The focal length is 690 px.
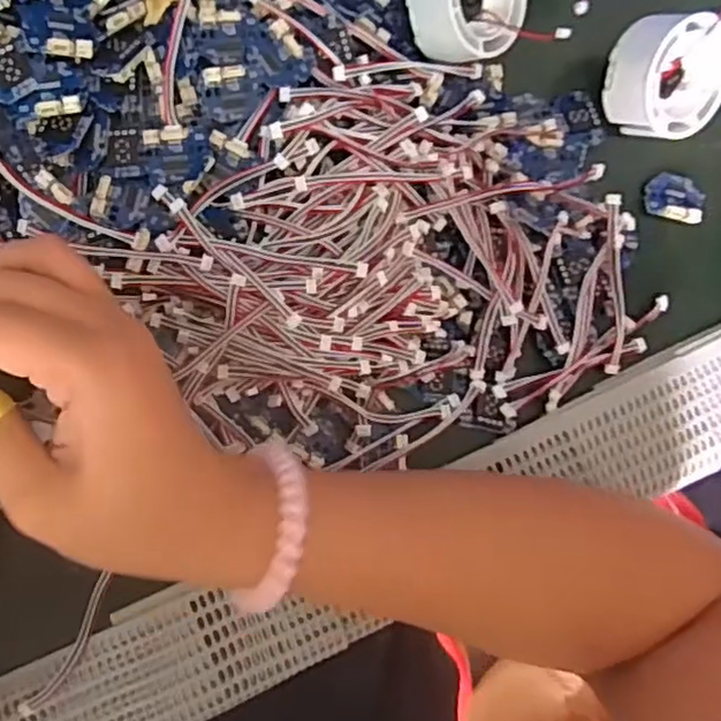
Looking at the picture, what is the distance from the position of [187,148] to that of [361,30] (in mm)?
98

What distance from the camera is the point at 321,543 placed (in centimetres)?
31.8

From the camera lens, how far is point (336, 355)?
294mm

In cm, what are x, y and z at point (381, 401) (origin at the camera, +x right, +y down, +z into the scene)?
(0.7, 1.8, 32.5)

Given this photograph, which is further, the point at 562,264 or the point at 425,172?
the point at 562,264

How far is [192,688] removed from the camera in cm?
29.5

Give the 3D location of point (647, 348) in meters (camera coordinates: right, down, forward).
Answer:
(0.133, -0.007, 0.372)

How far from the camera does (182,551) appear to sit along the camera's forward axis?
0.683 ft

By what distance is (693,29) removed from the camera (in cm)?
33.6

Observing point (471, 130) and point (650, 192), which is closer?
point (471, 130)

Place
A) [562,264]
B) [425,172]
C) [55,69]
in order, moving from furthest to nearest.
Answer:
[562,264] > [425,172] > [55,69]

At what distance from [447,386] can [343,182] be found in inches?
4.13

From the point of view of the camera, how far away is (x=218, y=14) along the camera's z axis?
27.7 cm

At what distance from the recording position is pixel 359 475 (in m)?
0.324

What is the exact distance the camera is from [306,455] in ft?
1.025

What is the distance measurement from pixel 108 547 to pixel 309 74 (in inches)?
8.33

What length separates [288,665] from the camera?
310 millimetres

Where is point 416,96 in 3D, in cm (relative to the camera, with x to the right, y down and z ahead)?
(2.3, -11.9, 31.6)

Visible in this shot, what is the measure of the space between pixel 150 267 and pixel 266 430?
0.283 ft

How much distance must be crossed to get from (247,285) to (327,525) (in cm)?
11.6

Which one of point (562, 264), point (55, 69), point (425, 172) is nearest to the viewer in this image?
point (55, 69)

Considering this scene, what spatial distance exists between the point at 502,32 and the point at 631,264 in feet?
0.421
